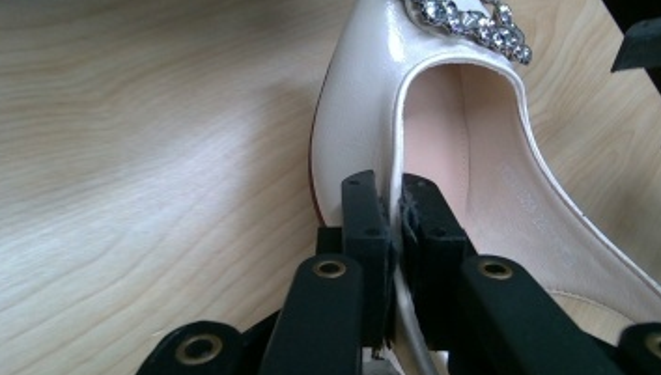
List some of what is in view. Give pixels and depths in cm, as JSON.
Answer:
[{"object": "cream shoe", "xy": [389, 97], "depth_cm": 12.2}]

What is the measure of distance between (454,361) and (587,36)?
0.402 metres

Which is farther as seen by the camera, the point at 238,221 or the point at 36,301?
the point at 238,221

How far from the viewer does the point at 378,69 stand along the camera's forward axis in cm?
13.0

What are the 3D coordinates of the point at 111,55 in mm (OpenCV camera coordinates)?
(-85, -51, 162)

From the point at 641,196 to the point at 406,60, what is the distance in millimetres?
311

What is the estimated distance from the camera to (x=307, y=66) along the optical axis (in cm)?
20.5

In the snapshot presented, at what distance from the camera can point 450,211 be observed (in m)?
0.090

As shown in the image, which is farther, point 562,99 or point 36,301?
point 562,99

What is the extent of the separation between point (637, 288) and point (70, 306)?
17.8 cm

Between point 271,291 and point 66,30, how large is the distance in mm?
126

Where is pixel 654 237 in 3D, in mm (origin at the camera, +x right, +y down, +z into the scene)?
(264, 41, 317)

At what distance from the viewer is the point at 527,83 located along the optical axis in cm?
29.7

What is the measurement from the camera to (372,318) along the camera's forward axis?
0.082 m

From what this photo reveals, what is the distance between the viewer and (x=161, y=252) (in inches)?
5.78

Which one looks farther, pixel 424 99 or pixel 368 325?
pixel 424 99

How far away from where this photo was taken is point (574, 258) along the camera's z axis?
0.465 feet

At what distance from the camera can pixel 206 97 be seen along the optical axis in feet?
0.572
